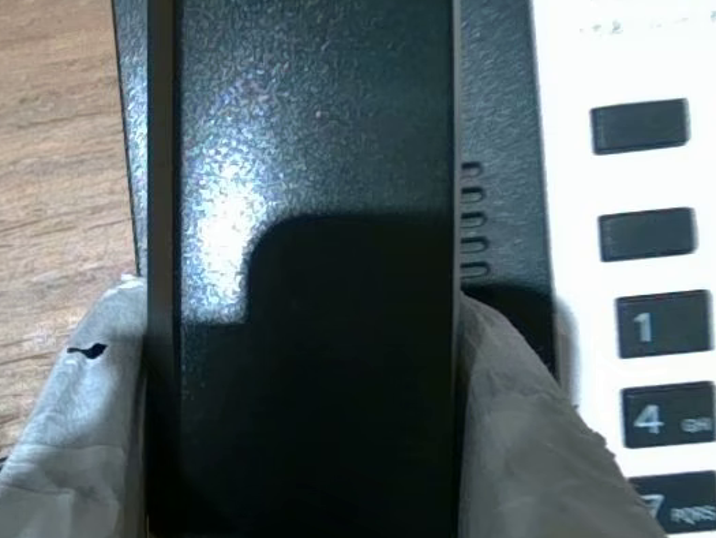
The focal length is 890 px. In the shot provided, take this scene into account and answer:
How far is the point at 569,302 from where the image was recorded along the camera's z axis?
0.165 meters

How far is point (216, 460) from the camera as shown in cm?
10.9

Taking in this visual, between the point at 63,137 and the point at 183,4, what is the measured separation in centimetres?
9.7

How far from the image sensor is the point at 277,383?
0.111 metres

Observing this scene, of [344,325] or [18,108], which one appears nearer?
[344,325]

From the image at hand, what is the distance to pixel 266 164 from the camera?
11.3 cm

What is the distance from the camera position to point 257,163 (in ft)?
0.369

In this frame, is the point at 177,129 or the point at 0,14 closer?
the point at 177,129

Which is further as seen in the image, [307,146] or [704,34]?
[704,34]

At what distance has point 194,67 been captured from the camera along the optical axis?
112 mm

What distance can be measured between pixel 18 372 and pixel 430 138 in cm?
11.8

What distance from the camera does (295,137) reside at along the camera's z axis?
11.3cm

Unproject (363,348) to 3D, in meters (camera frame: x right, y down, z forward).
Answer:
(0.000, 0.010, 0.112)

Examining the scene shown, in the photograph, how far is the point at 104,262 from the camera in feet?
0.636

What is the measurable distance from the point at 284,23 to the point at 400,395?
4.8 cm

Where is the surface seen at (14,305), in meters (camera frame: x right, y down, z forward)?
(-0.077, 0.008, 0.189)

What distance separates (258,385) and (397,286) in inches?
0.84
